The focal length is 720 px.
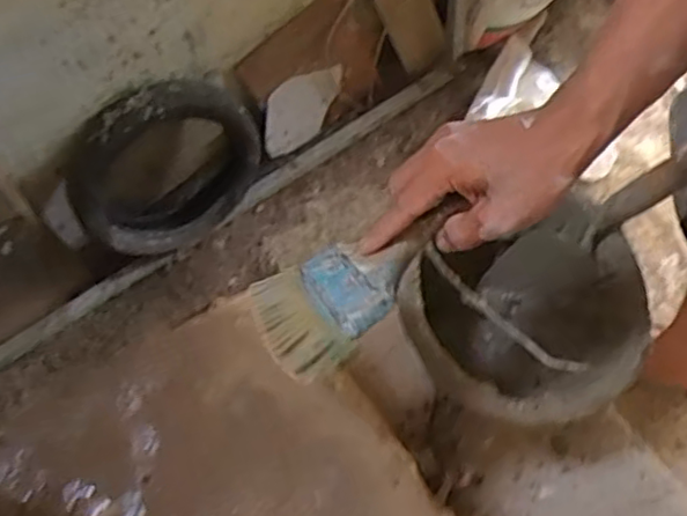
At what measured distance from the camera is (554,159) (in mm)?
445

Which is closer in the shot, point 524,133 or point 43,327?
point 524,133

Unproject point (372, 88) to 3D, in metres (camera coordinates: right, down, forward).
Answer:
(0.085, -0.489, 2.067)

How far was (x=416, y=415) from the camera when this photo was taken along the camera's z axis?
0.82 meters

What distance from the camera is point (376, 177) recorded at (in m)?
2.09

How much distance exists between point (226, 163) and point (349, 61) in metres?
0.44

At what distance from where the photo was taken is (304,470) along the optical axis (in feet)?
1.78

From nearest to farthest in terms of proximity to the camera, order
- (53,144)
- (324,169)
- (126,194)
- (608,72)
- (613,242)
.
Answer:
(608,72)
(613,242)
(53,144)
(126,194)
(324,169)

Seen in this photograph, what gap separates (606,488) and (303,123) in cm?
147.7

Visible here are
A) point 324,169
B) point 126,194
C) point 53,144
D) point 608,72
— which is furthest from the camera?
point 324,169

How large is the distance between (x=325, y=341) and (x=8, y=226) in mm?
1418

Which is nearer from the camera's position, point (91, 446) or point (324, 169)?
point (91, 446)

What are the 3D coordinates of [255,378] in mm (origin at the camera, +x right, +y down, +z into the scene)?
(-70, 96, 570)

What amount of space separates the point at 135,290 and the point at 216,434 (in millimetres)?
1510

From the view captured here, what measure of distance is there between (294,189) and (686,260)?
1066 millimetres

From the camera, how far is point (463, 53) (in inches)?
82.38

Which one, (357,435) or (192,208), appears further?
(192,208)

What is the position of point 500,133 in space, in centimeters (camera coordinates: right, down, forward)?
(10.0, -7.9, 45.7)

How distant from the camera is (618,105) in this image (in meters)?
0.43

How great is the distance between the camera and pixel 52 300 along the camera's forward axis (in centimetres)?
190.3

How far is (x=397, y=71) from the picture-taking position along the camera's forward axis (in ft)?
6.84

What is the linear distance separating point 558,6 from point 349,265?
184.4cm

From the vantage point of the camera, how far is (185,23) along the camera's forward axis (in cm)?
161.4
